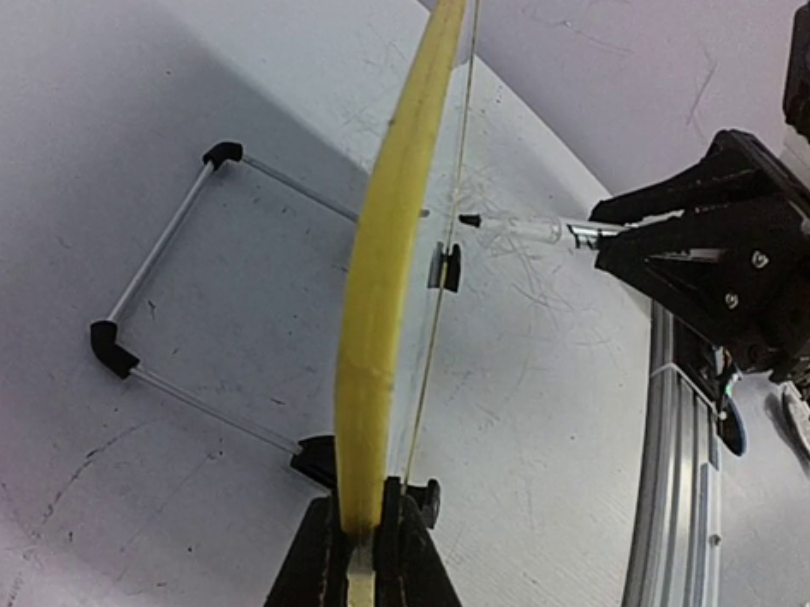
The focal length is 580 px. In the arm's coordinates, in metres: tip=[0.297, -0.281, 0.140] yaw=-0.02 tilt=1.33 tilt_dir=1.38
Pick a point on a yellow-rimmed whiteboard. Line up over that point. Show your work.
Yellow-rimmed whiteboard: at (379, 268)
Going straight down, the gripper lands at: (158, 596)
Offset right in the picture ≈ -0.031 m, after correcting for the viewing angle (in raw pixels, the point is right of the landing spot)
Offset up in the picture ≈ 0.006 m
Picture right, in the arm's axes = (cos(yaw), sin(yaw)) = (cos(-0.02), sin(-0.02)) = (1.000, -0.020)
Picture up, in the arm's axes = (-sin(yaw), cos(yaw)) = (0.020, 1.000)
Move = offset right × picture right + offset up × picture up = -0.031 × (1.000, -0.020) + 0.006 × (0.020, 1.000) = (-0.031, 0.007) m
New position = tip + move = (0.297, -0.281) + (-0.031, 0.007) = (0.266, -0.274) m
Distance to move = √((-0.031)² + 0.007²) = 0.032 m
Lined up before the move (within 0.02 m)? 0.032 ≥ 0.02, so no
